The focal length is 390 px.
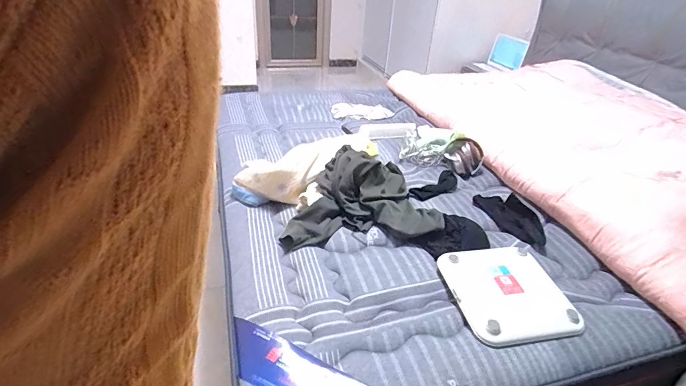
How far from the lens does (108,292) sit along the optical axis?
0.131 m

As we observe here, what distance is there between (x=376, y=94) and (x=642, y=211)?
4.191 ft

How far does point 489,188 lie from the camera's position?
1.248 metres

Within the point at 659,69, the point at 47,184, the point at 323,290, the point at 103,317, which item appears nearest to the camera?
the point at 47,184

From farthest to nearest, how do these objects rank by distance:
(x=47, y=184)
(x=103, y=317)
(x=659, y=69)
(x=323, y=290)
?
1. (x=659, y=69)
2. (x=323, y=290)
3. (x=103, y=317)
4. (x=47, y=184)

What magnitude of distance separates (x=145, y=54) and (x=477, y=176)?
130.5 cm

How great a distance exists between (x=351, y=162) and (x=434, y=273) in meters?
0.399

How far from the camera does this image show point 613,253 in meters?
0.940

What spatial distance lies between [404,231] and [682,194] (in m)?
0.765

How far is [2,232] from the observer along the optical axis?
0.311 feet

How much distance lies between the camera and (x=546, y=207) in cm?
110.6

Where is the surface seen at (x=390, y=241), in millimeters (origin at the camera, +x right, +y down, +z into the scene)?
(125, 126, 1017)

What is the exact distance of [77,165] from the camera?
0.313 ft

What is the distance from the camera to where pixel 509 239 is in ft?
3.391

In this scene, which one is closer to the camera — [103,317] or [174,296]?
[103,317]

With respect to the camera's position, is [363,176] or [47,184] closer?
[47,184]

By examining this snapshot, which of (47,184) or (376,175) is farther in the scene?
(376,175)

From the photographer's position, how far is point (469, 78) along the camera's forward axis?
6.593 feet

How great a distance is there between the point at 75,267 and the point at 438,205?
111.0cm

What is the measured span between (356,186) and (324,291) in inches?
13.54

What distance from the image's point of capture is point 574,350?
790 millimetres

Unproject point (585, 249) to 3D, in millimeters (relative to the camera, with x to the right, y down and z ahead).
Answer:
(620, 144, 995)

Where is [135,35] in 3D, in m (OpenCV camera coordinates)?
(-0.051, -0.039, 0.097)
